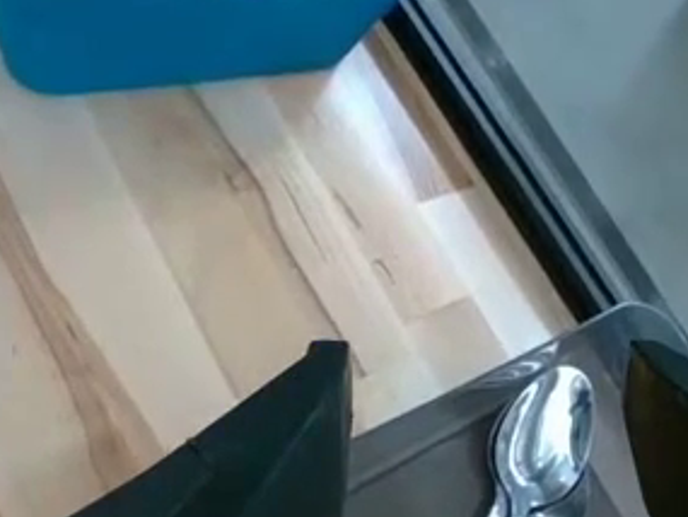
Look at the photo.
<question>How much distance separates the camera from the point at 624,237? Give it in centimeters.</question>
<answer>174.0 centimetres.</answer>
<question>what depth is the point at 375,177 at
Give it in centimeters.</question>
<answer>39.7 centimetres.</answer>
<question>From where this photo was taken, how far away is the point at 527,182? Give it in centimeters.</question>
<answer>41.5 centimetres.</answer>
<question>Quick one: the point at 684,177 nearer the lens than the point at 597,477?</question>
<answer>Nope.</answer>
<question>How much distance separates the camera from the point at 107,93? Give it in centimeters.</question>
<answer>36.1 centimetres.</answer>
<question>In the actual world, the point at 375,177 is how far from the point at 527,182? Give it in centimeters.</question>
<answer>8.4 centimetres.</answer>
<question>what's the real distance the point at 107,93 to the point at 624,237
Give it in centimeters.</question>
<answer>156.7 centimetres.</answer>
